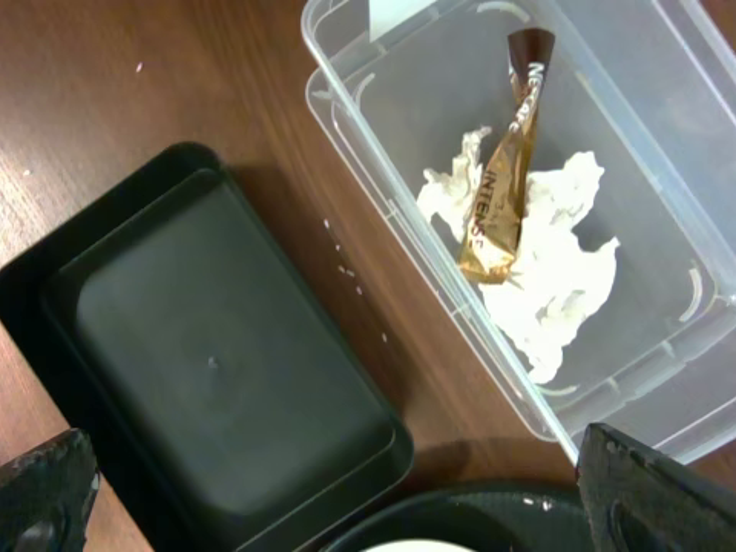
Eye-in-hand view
> Tell me the distance between point (178, 36) and point (54, 187).
Options: 12.2in | 17.6in | 8.5in | 5.9in
5.9in
> Depth of point (178, 36) from the viewer?
Options: 8.4in | 14.6in
14.6in
> What's the distance from my viewpoint to point (54, 187)?
Options: 6.8in | 3.2in | 14.4in | 30.4in
14.4in
> Estimate the distance from the camera to point (350, 80).
Options: 153.6in | 31.8in | 14.5in | 69.9in
14.5in
> What's the camera's distance to point (275, 292)?
Options: 14.4in | 7.7in
14.4in
> Judge whether point (259, 387) lies more than 23in away from the camera.
Options: No | Yes
No
> Give the depth of point (512, 262) relative to the camera.
Options: 39.9in | 23.1in | 68.8in | 13.4in
13.4in
